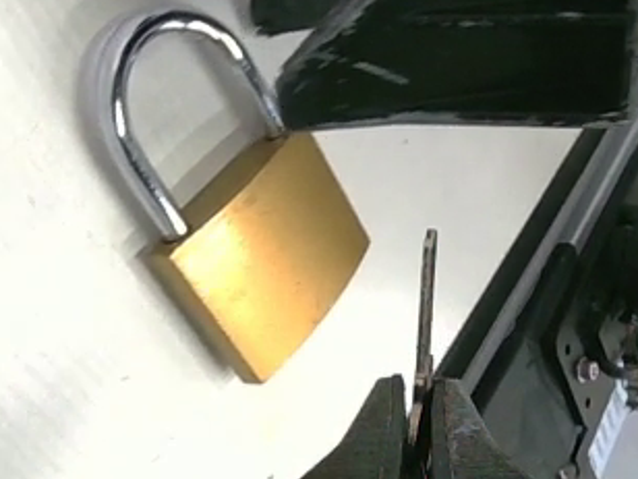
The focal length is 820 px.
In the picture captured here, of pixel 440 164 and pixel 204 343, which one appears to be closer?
pixel 204 343

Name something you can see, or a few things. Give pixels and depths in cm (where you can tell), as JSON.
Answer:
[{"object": "thin metal key", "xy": [427, 299]}, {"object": "padlock", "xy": [259, 251], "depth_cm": 23.4}]

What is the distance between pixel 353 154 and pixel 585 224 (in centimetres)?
19.6

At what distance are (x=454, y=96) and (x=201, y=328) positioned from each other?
101mm

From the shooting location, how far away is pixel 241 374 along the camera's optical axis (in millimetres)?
238

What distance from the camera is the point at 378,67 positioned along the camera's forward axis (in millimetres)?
181

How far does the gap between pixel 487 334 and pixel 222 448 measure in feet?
0.52

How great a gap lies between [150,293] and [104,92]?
2.09 inches

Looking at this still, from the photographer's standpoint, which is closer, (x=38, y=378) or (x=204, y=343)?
(x=38, y=378)

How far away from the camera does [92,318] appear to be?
0.697ft

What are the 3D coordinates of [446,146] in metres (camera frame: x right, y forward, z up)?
(0.053, 0.335, 0.038)

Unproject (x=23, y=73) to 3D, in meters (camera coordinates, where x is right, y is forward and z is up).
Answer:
(-0.067, 0.201, 0.038)

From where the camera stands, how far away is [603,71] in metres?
0.18

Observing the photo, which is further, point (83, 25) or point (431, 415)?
point (83, 25)

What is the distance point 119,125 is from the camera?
21.0cm

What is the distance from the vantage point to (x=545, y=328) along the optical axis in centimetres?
39.1

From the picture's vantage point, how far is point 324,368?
0.909 feet

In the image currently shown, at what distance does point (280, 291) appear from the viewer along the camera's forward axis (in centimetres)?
23.9
